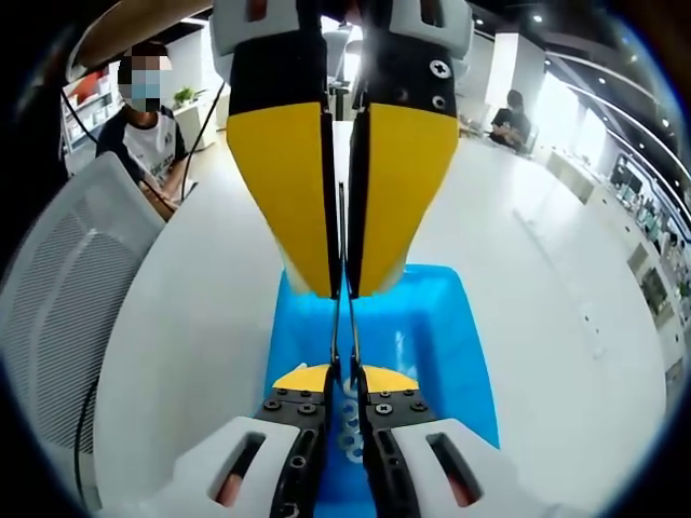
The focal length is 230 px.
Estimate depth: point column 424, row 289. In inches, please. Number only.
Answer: 6.4
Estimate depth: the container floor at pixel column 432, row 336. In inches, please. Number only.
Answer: 6.4
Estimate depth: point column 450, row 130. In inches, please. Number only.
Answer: 1.6
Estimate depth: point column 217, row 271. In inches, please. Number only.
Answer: 8.1
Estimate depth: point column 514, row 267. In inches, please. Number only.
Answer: 9.2
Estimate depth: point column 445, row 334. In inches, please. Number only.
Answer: 5.8
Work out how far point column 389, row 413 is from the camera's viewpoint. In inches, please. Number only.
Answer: 2.5
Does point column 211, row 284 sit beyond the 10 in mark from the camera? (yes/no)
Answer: no
